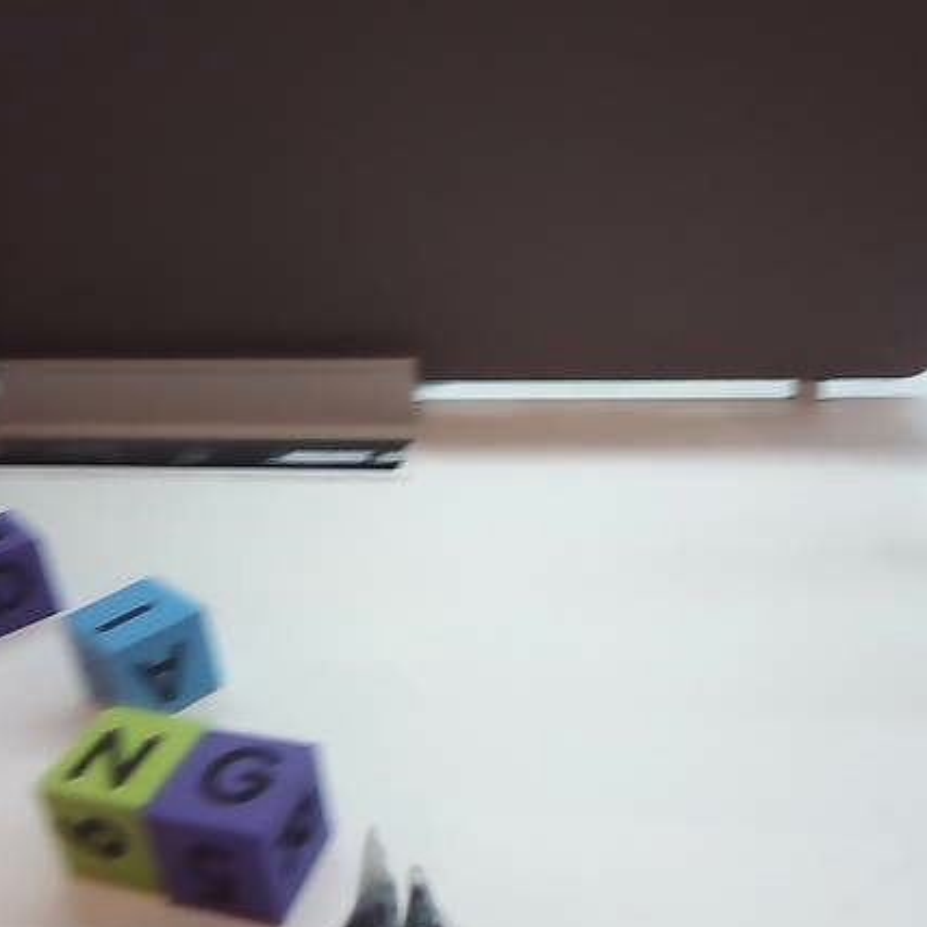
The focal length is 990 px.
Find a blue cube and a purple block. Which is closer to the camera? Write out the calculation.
Blue cube: pixel (142, 641), depth ≈ 46.9 cm
Purple block: pixel (239, 819), depth ≈ 36.3 cm
Comparison: 36.3 < 46.9
Answer: purple block
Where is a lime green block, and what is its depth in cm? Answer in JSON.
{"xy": [98, 791], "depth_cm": 38.0}
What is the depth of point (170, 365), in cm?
81.8
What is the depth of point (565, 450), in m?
0.753
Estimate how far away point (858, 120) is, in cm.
68.7
